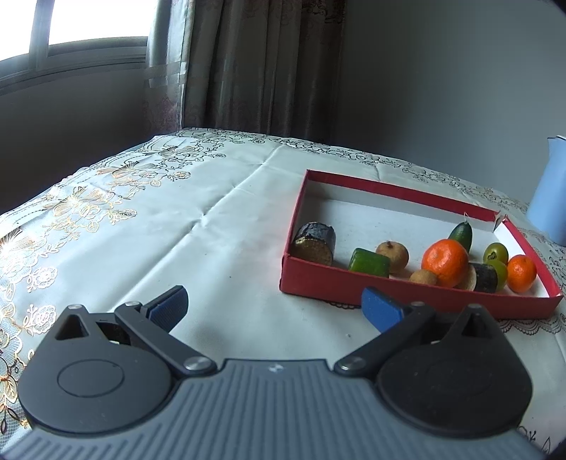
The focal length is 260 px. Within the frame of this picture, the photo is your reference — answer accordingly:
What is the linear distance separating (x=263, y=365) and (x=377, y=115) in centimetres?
125.9

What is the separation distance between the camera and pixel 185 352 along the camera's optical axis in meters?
0.067

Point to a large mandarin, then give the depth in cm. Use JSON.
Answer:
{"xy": [444, 263], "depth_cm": 18.2}

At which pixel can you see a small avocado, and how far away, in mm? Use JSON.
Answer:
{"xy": [461, 234], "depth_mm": 238}

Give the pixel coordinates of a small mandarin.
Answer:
(521, 273)

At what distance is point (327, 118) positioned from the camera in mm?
1240

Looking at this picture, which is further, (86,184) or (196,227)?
(86,184)

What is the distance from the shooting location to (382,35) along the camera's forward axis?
915mm

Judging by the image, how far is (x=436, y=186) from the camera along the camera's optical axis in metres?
0.464

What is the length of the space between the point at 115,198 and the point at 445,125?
1.172m

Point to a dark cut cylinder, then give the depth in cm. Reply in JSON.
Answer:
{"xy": [314, 243], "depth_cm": 19.1}

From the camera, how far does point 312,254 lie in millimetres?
193

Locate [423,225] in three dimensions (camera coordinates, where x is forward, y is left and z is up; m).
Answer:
(0.298, -0.189, -0.002)

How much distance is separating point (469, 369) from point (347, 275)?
119 mm

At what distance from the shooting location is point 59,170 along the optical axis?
565 millimetres

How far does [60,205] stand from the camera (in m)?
0.254

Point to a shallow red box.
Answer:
(399, 293)

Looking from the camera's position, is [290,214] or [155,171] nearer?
[290,214]

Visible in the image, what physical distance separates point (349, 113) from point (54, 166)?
123.9 cm

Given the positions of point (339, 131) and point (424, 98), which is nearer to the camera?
point (424, 98)

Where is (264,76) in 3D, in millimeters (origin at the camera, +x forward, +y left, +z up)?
(796, 40, 502)

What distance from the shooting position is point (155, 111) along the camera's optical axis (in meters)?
0.665

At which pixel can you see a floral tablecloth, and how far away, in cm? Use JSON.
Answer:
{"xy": [159, 230], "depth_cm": 23.8}
